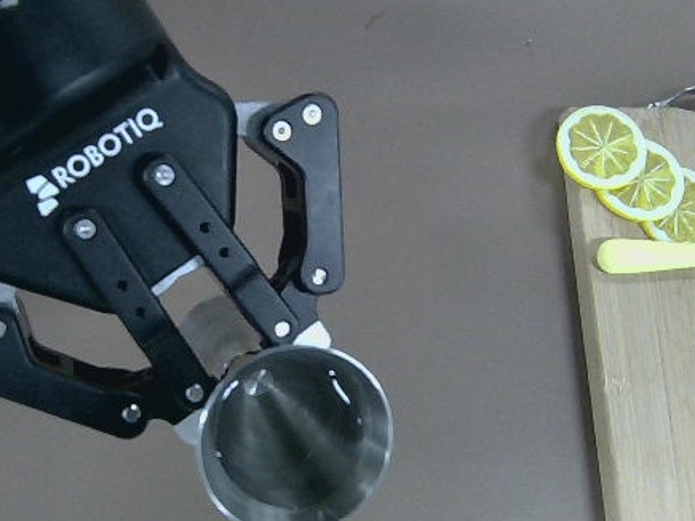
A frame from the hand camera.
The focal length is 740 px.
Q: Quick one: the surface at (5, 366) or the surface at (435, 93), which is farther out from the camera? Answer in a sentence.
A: Of the surface at (435, 93) and the surface at (5, 366), the more distant from the viewpoint is the surface at (435, 93).
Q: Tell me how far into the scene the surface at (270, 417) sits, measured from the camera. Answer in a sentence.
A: In this image, the depth of the surface at (270, 417) is roughly 20.2 cm.
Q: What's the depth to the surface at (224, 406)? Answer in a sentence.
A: The distance between the lens and the surface at (224, 406) is 19.7 cm.
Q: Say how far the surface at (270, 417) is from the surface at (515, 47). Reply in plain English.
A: Straight-line distance, the surface at (270, 417) to the surface at (515, 47): 41.1 cm.
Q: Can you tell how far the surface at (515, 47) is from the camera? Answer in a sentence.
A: From the lens, the surface at (515, 47) is about 53.8 cm away.
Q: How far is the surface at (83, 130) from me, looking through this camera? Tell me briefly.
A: The surface at (83, 130) sits 20.2 cm from the camera.
